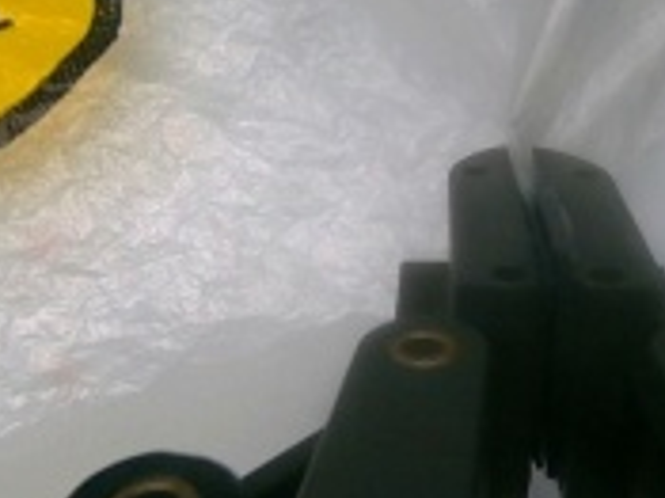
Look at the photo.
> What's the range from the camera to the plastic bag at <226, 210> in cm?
12.1
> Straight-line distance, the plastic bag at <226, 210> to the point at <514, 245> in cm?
5.0
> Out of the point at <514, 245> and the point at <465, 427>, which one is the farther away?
point at <514, 245>
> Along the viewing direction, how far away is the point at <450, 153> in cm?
12.1
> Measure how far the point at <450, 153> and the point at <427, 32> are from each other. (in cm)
2.8
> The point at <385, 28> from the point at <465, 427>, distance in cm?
9.4
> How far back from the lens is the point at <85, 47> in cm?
15.2
